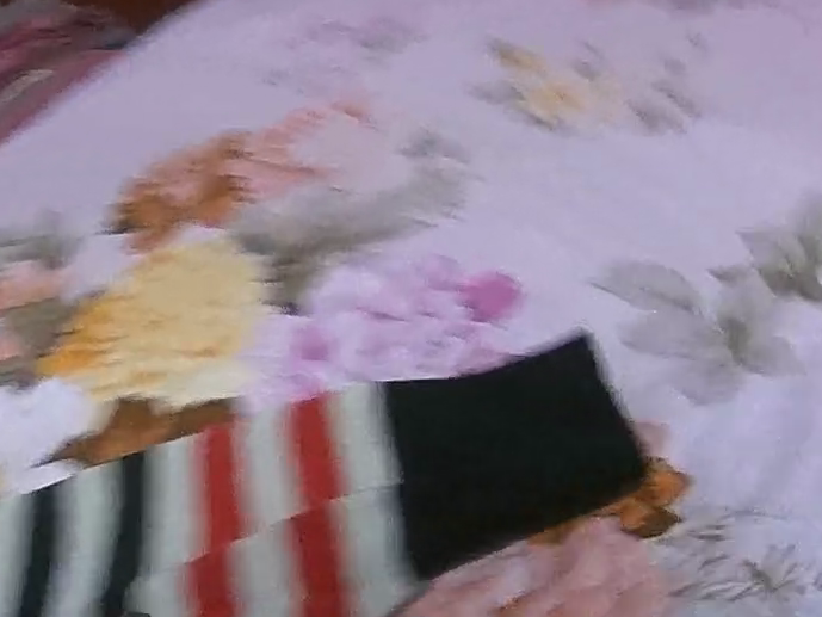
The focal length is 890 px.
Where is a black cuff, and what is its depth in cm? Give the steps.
Location: (512, 452)
Endpoints: (398, 486), (616, 398)
Size in the image = √((616 - 398)² + (486 - 398)²) = 235 px
True size ≈ 7.5 cm
Depth = focal length × true size / size in the image = 890 × 7.5 / 235 = 28.4 cm
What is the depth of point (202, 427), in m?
0.342
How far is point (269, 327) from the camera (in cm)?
37.2
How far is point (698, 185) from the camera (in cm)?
33.0
